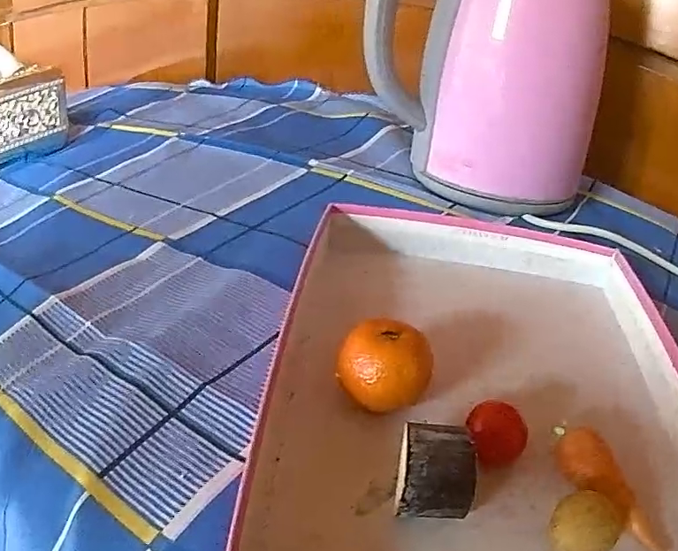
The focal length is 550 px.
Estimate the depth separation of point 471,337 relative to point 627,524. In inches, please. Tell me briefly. It's 4.0 in farther away.
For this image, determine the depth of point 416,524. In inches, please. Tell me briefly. Roughly 6.9 in.
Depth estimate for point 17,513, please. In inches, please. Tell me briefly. Maybe 7.2 in.
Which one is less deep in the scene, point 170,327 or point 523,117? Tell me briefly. Looks like point 170,327.
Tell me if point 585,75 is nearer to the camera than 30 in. Yes.
